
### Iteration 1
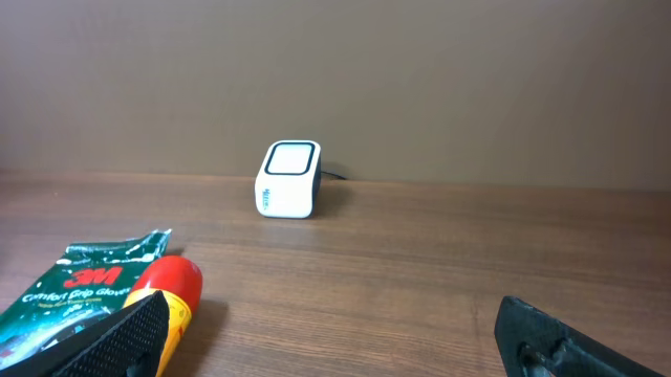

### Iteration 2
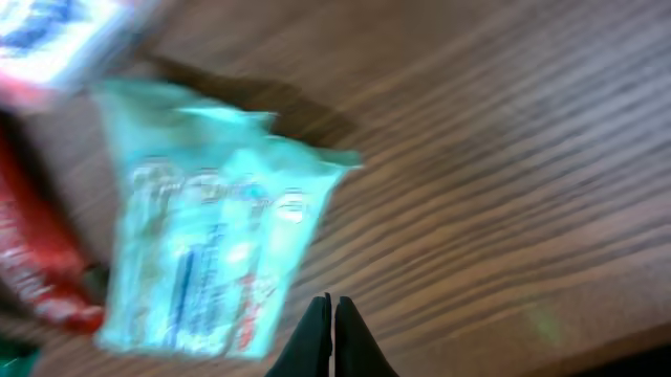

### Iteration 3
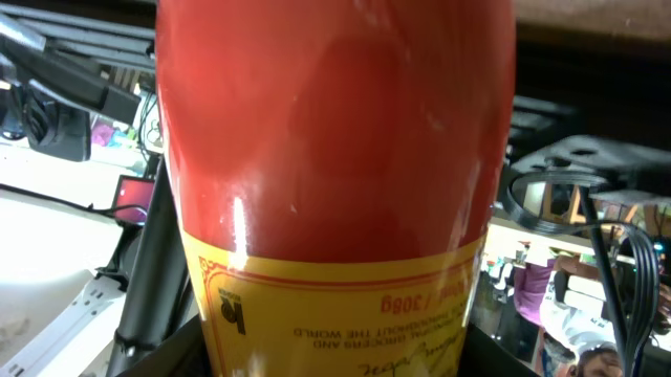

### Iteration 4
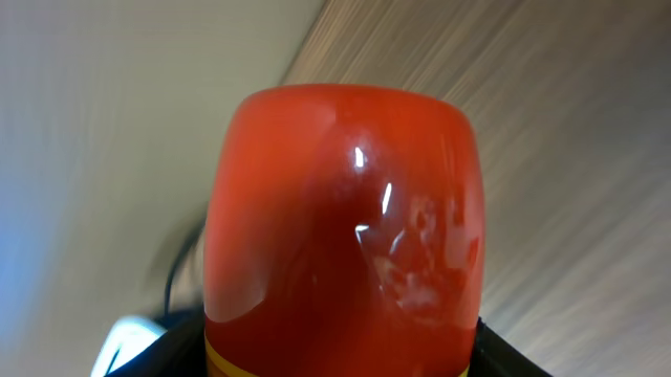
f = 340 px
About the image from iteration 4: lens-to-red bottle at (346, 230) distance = 7 cm
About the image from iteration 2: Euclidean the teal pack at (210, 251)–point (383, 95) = 9 cm
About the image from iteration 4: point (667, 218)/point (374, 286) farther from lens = point (667, 218)
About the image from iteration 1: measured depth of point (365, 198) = 57 cm
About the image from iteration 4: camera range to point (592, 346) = 19 cm
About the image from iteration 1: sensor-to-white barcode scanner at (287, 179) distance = 51 cm
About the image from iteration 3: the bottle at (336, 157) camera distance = 6 cm
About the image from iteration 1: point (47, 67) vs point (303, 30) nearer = point (303, 30)
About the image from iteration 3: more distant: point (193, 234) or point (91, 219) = point (91, 219)
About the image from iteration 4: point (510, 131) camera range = 21 cm
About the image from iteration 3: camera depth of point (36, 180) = 213 cm
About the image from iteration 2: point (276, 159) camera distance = 11 cm
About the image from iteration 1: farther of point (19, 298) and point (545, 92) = point (545, 92)
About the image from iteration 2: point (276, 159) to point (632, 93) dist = 14 cm
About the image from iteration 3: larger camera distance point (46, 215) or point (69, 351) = point (69, 351)
